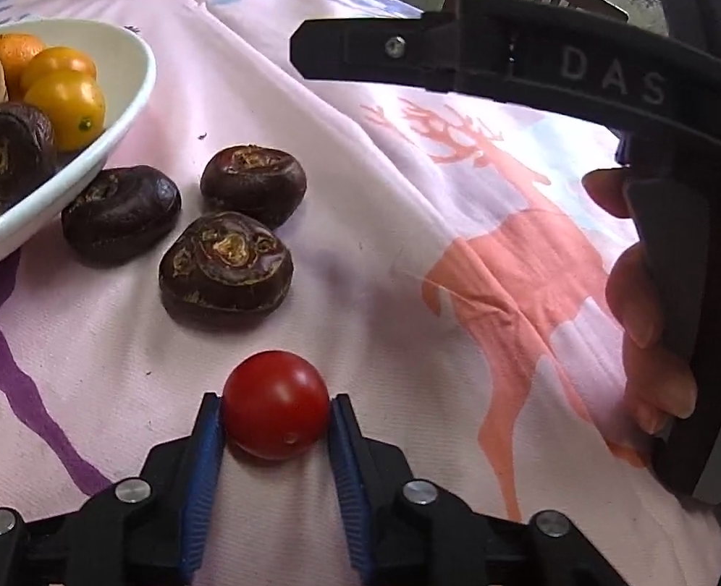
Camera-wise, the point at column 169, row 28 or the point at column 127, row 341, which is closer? The point at column 127, row 341
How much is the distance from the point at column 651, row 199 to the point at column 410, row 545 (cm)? 10.4 cm
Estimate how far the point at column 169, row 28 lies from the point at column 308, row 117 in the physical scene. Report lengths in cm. 17.6 cm
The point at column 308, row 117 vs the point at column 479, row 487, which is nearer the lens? The point at column 479, row 487
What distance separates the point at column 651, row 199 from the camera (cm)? 10.1 cm
